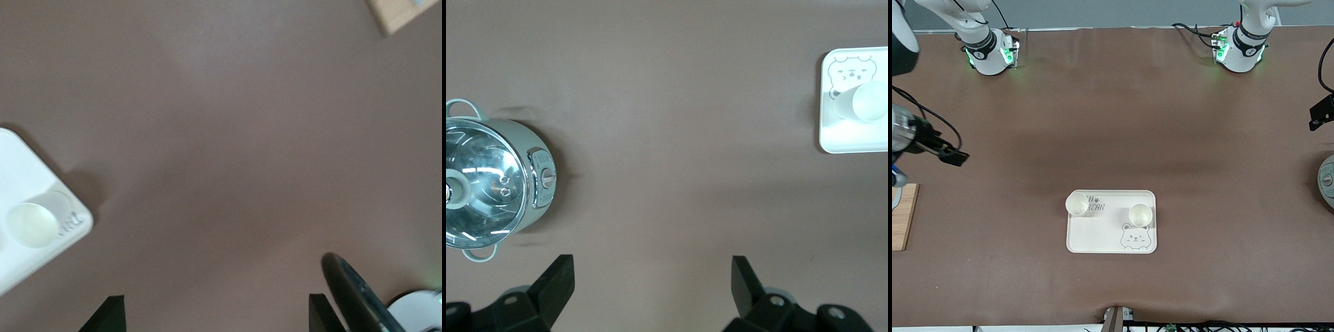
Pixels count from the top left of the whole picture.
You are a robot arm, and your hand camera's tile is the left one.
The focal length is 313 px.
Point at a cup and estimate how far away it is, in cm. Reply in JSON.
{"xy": [33, 223], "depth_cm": 50.5}
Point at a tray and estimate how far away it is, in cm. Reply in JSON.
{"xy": [1, 265], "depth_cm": 55.6}
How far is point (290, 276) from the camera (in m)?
0.627
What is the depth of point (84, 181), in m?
0.526
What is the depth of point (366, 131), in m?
0.544
